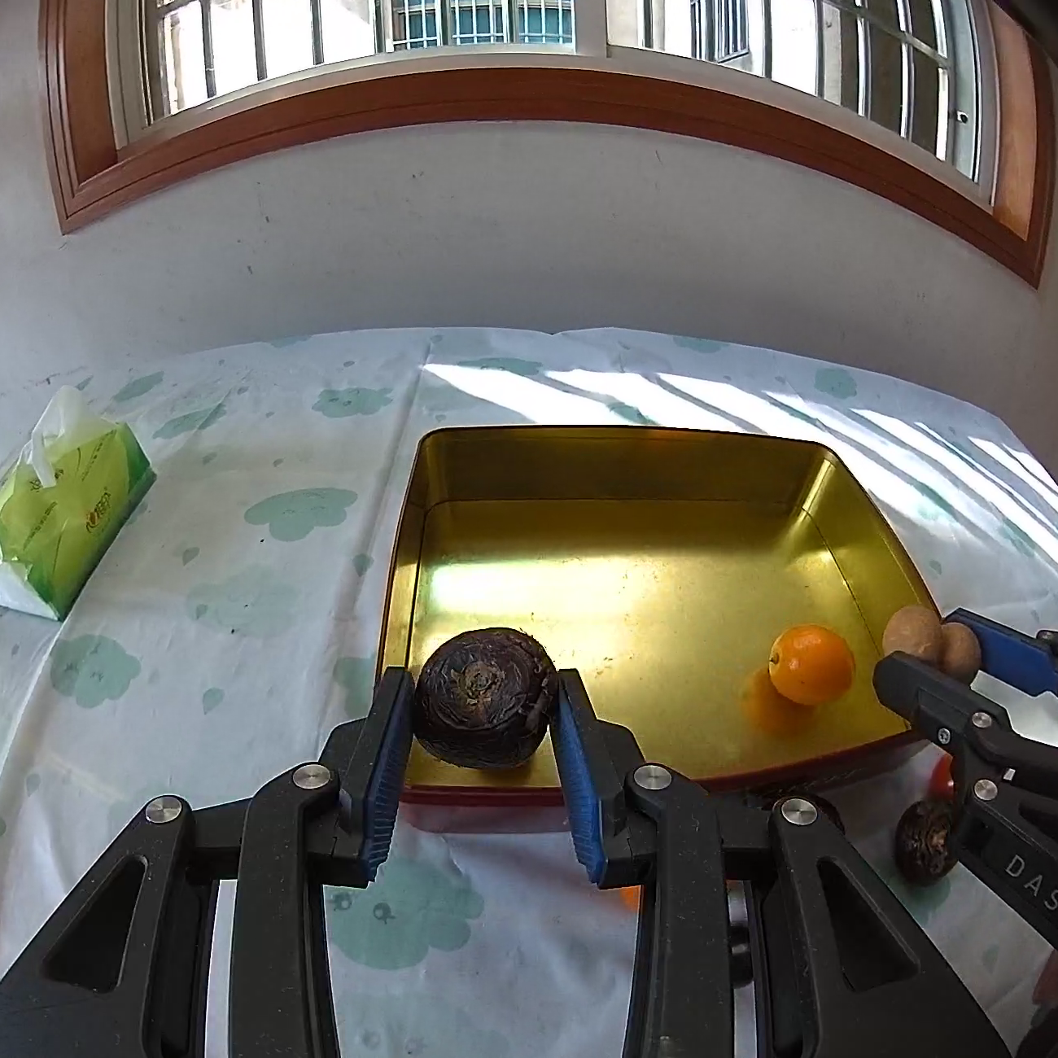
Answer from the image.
[request] Starting at the green tissue pack in the picture, which direction, left or right, leads horizontally to the orange located at x=811, y=664?
[reply] right
[request] If a torch held at the camera lights two identical objects, which ends up lit more weakly, the dark wrinkled fruit located at x=483, y=698 or the orange located at x=811, y=664?
[reply] the orange
[request] On the horizontal interval spanning the centers of the green tissue pack and the orange located at x=811, y=664, which end, right or left, is the orange located at x=811, y=664 at?
[reply] right
[request] Measuring distance in pixels from the image's bottom edge, which of the green tissue pack or the dark wrinkled fruit located at x=483, y=698 is farther?
[reply] the green tissue pack
